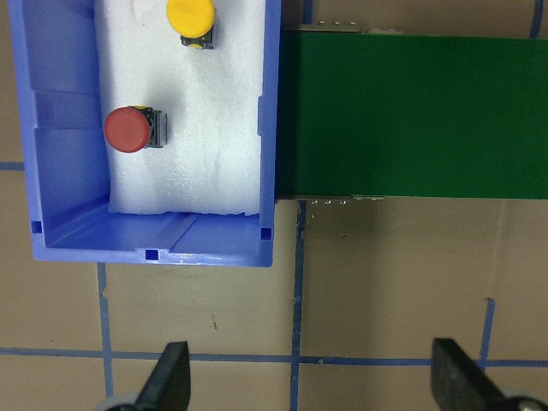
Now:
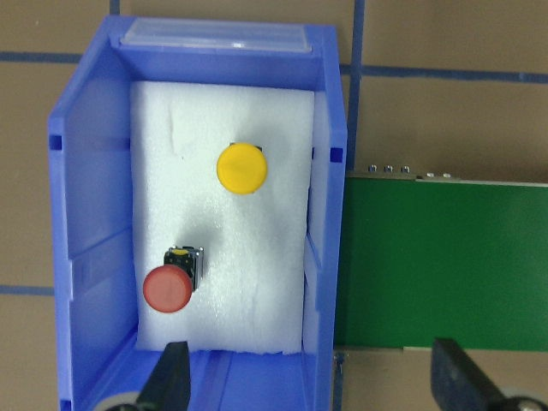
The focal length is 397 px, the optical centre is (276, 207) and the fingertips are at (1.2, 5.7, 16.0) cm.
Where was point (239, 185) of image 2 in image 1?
[189, 27]
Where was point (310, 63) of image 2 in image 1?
out of view
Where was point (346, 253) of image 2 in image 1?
[295, 102]
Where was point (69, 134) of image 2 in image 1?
out of view
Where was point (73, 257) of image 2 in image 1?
[35, 88]
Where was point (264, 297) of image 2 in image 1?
[225, 161]
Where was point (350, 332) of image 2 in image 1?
[302, 183]
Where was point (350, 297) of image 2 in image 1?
[300, 150]
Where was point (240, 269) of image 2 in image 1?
[202, 134]
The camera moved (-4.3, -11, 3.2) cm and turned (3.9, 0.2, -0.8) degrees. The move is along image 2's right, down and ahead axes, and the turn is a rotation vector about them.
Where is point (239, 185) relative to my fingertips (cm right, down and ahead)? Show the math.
Match in image 1: (189, 27)
Lens distortion: small
With the camera's turn undone = (189, 27) rotated by (-3.9, -0.2, 0.8) degrees = (192, 57)
Shift in y = 57 - 185 = -128 px
Pixels from centre = 57 - 207 = -150 px
Depth = (focal length · move down - pixels from centre · move ahead) / shift = (397 · (-11) - (-150) · 3.2) / (-128) = (-4367 - (-480)) / (-128) = -3887 / (-128) = 30.4 cm
Right of the camera = (x - centre x) · depth / focal length = (239 - 276) · 30.4 / 397 = -2.8 cm
Down from the camera = (y - centre y) · depth / focal length = (185 - 207) · 30.4 / 397 = -1.7 cm
From the fingertips = (right, down, depth) - fingertips = (-2.8, -1.7, 30.4) - (1.2, 5.7, 16.0) = (-4.0, -7.4, 14.4) cm
Between the fingers? no
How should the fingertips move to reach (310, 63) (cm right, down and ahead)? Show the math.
Match in image 1: out of view, so can't triangulate
Estimated depth ≈ 33.6 cm
Right of the camera = (x - centre x) · depth / focal length = (310 - 276) · 33.6 / 397 = 2.9 cm
Down from the camera = (y - centre y) · depth / focal length = (63 - 207) · 33.6 / 397 = -12.2 cm
From the fingertips = (right, down, depth) - fingertips = (2.9, -12.2, 33.6) - (1.2, 5.7, 16.0) = (1.7, -17.9, 17.6) cm
Between the fingers? no
